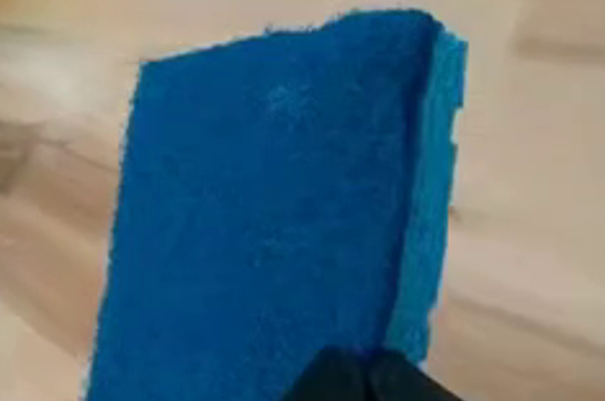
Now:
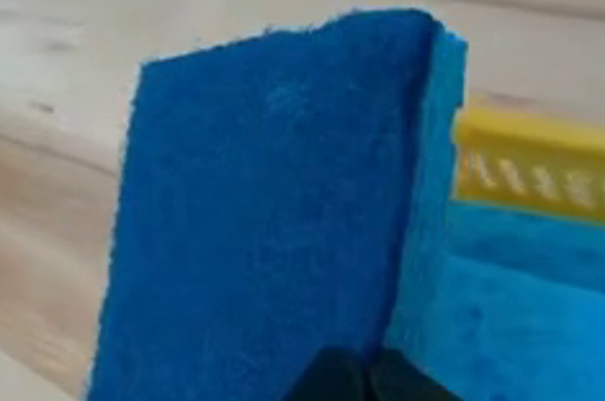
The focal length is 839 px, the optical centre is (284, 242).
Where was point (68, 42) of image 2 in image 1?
hidden
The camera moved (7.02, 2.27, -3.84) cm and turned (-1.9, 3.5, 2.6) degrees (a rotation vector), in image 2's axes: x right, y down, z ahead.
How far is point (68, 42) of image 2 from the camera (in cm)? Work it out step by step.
Same point in image 1: hidden, so can't triangulate
Estimated depth ≈ 35.1 cm
